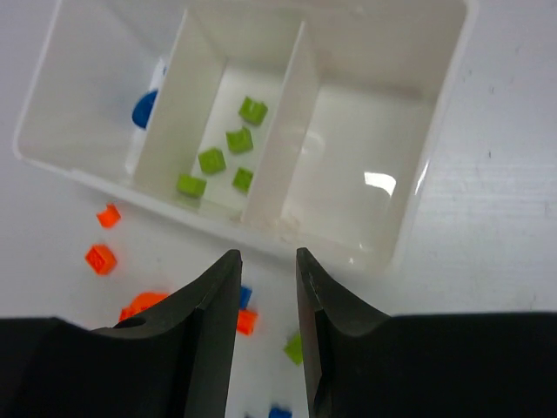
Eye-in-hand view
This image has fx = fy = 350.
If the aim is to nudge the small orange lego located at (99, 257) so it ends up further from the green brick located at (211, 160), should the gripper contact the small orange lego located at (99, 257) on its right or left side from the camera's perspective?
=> right
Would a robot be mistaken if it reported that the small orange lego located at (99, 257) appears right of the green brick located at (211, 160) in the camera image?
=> yes
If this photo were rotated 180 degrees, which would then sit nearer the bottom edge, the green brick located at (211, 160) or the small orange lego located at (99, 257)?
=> the green brick
